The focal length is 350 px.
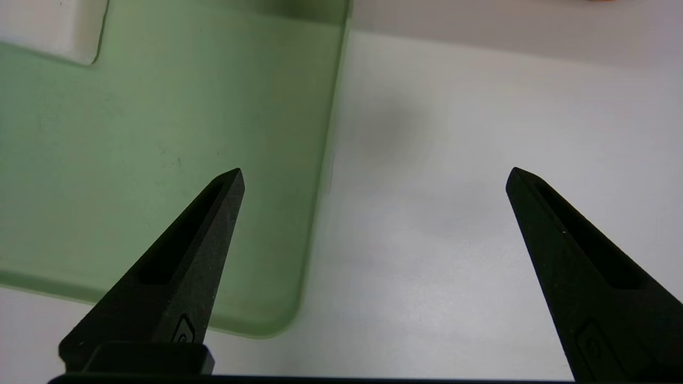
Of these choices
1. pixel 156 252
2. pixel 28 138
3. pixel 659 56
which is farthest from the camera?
pixel 28 138

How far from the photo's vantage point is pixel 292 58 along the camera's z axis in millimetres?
244

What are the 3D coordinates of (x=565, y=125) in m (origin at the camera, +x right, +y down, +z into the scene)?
(0.153, -0.048, 0.238)

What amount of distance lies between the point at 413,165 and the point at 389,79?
6.2 centimetres

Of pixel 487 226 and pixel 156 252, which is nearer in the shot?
pixel 156 252

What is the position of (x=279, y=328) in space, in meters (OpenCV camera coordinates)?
(-0.048, 0.100, 0.257)

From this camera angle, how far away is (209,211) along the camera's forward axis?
0.095 metres

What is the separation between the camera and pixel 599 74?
0.770ft

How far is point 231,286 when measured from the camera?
10.13 inches

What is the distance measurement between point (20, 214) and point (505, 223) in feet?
1.193

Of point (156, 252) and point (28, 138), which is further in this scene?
point (28, 138)

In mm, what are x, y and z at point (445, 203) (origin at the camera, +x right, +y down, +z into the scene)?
(72, 7, 245)

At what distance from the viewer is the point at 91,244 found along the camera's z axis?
0.262m

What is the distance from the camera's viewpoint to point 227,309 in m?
0.259

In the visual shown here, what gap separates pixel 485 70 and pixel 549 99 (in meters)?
0.048

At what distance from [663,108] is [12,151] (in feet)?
1.546

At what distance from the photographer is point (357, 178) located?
0.248 m

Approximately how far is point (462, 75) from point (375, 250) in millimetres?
138

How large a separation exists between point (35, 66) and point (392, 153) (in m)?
0.273

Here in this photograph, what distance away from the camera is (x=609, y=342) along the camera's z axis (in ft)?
0.226

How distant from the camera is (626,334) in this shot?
0.064 metres

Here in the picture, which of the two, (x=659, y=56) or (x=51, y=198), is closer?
(x=659, y=56)

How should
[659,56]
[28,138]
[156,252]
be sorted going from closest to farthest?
[156,252], [659,56], [28,138]
